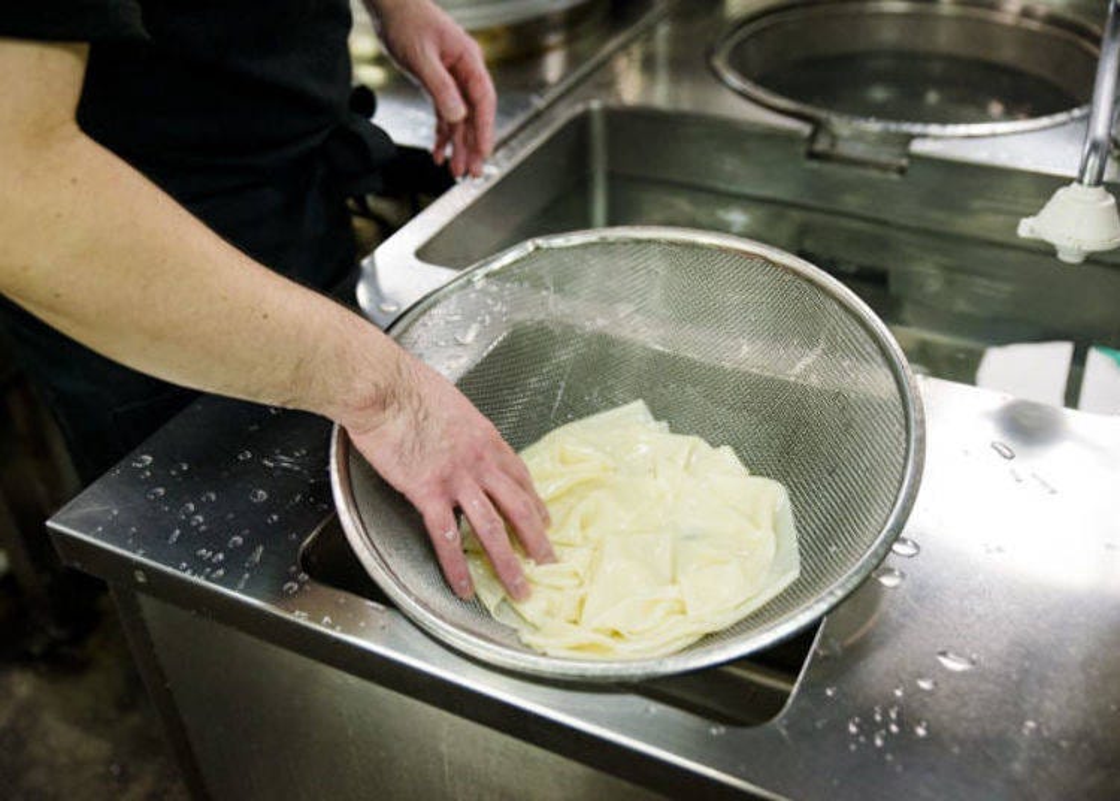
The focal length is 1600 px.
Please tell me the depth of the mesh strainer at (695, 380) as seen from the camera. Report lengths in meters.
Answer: 1.218 meters.
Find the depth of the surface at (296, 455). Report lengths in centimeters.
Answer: Estimated at 112.3 centimeters.
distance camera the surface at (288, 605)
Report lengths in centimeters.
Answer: 102.7 centimeters or so.
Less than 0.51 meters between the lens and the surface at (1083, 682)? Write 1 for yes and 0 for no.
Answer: 0
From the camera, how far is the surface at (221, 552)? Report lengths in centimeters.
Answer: Looks like 106.0 centimeters.
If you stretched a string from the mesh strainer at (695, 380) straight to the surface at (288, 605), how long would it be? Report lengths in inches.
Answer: Straight line: 14.4 inches.
